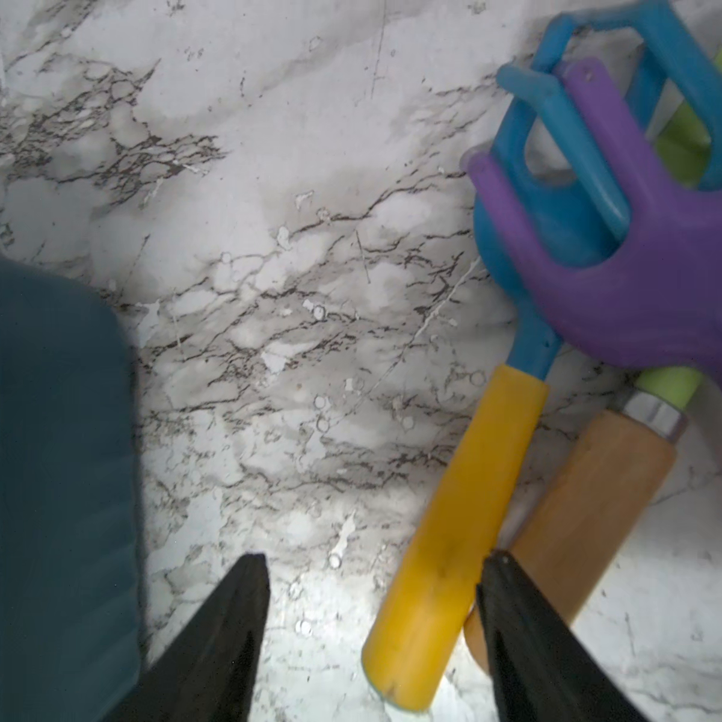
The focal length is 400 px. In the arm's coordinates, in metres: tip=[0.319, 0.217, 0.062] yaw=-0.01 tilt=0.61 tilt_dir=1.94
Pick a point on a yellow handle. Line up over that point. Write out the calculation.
Yellow handle: pixel (426, 605)
Where the gripper would land: (413, 514)
Gap right in the image ≈ 0.007 m
Gap up in the image ≈ -0.020 m
Image right, in the arm's axes = (cos(yaw), sin(yaw)) = (cos(-0.01), sin(-0.01)) = (1.000, -0.010)
Image up, in the arm's axes = (-sin(yaw), cos(yaw)) = (0.010, 1.000)
Move = gap right × image right + gap up × image up = 0.007 × (1.000, -0.010) + (-0.020) × (0.010, 1.000) = (0.007, -0.020) m
Target = tip + move = (0.319, 0.217) + (0.007, -0.020) = (0.326, 0.197) m
Length of the move = √(0.007² + (-0.020)²) = 0.021 m
Already lined up (within 0.02 m)? 0.021 ≥ 0.02, so no
